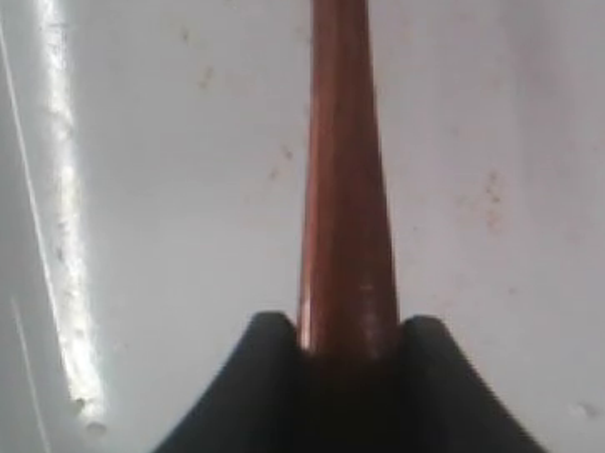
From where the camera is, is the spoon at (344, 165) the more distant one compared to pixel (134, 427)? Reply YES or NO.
NO.
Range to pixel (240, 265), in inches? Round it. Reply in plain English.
The range from the camera to pixel (240, 265) is 8 in.
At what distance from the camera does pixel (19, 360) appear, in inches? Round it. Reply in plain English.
The camera sees pixel (19, 360) at a depth of 8 in.
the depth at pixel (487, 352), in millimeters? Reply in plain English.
Pixel (487, 352) has a depth from the camera of 191 mm.
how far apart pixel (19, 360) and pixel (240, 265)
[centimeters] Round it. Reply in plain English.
The vector from pixel (19, 360) to pixel (240, 265) has a length of 6 cm.
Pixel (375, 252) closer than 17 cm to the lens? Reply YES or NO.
YES.
